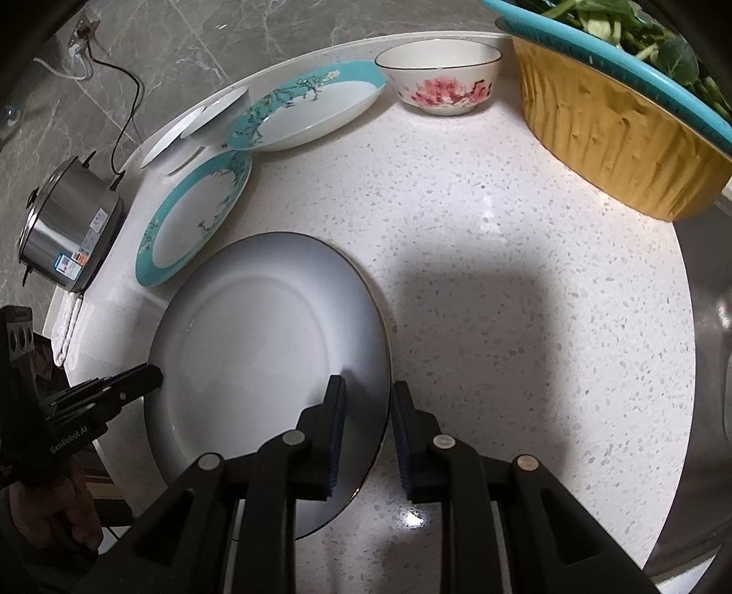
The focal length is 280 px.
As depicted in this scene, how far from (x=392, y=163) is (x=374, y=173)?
0.048ft

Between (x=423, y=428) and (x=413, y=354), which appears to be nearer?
(x=423, y=428)

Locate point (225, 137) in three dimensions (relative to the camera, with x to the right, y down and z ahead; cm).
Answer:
(-16.6, -21.1, 25.1)

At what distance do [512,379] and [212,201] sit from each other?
27.6 centimetres

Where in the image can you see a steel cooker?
[73,228]

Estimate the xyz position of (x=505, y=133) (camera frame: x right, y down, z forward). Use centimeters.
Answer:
(10.1, -13.4, 15.5)

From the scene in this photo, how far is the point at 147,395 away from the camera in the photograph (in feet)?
0.509

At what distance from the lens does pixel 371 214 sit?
161mm

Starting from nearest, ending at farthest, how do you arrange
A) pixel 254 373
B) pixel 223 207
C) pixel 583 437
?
pixel 583 437 < pixel 254 373 < pixel 223 207

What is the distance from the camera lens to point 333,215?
0.558 ft

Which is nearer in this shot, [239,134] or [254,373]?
[254,373]

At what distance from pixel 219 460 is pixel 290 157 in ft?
0.769

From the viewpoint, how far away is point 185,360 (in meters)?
0.167

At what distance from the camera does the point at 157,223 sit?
25.0 centimetres

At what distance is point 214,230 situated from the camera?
0.187m

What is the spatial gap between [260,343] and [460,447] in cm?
12.1

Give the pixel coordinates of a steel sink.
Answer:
(708,365)

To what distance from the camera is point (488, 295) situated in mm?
122

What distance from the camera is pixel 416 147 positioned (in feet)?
0.564
